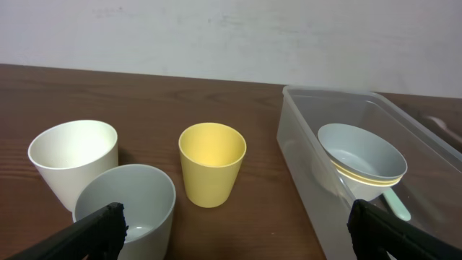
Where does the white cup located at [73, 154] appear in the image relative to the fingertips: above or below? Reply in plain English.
The white cup located at [73, 154] appears above the fingertips in the image.
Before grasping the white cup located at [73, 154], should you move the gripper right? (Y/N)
N
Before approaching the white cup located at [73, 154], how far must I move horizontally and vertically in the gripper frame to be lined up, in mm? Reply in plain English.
The sideways and vertical offset from the gripper's axis to the white cup located at [73, 154] is 183 millimeters left and 70 millimeters down.
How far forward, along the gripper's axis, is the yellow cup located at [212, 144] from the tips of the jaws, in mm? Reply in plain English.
In the gripper's forward direction, the gap from the tips to the yellow cup located at [212, 144] measures 192 millimeters.
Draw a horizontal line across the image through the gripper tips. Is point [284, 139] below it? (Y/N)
N.
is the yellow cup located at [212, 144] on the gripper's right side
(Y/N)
N
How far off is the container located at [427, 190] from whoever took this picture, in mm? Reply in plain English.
The picture puts the container located at [427, 190] at a depth of 309 millimeters.
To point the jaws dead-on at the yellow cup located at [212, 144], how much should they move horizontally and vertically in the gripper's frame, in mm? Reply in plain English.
The sideways and vertical offset from the gripper's axis to the yellow cup located at [212, 144] is 26 millimeters left and 77 millimeters down.
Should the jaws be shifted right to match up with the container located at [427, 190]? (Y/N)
Y
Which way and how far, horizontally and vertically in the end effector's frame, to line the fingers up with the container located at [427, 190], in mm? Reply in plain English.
The alignment correction needed for the container located at [427, 190] in gripper coordinates is 260 millimeters right and 135 millimeters down.
